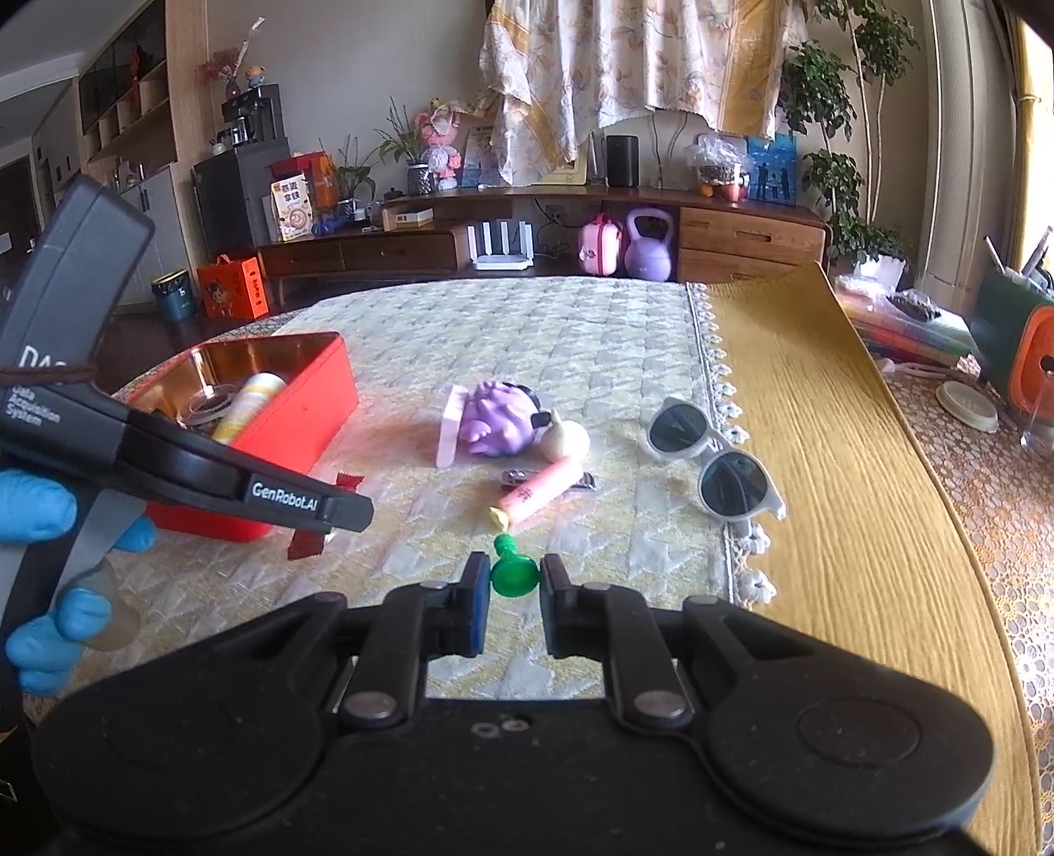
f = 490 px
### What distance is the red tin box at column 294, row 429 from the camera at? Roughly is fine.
31 centimetres

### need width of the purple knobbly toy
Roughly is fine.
5 centimetres

